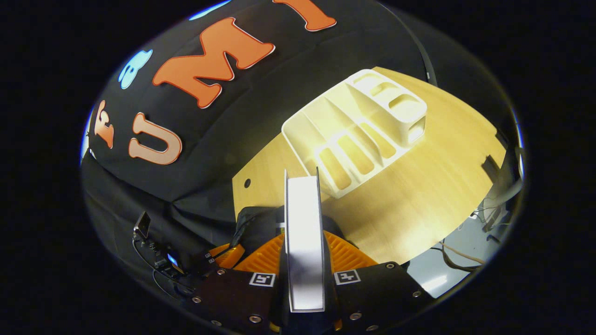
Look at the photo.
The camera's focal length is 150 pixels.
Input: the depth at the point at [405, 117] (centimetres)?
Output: In this image, the depth of the point at [405, 117] is roughly 24.8cm.
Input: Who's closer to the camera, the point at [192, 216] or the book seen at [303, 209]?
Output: Between the book seen at [303, 209] and the point at [192, 216], the nearer to the camera turns out to be the book seen at [303, 209].
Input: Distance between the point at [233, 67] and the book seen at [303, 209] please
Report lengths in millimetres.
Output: The direct distance between the point at [233, 67] and the book seen at [303, 209] works out to 505mm.
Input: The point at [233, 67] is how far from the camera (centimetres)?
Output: From the lens, the point at [233, 67] is about 33.0cm away.
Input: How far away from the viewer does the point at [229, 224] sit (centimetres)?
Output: The point at [229, 224] has a depth from the camera of 90.0cm.
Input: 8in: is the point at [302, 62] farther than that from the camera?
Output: Yes.
